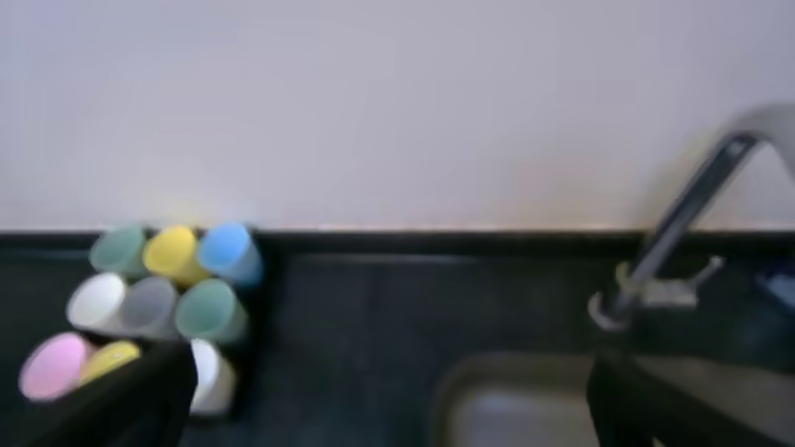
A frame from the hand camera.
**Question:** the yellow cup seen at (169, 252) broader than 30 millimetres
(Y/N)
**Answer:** Y

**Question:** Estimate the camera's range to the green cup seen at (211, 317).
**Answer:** ~519 millimetres

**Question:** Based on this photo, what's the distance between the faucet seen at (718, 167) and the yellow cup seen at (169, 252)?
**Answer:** ~637 millimetres

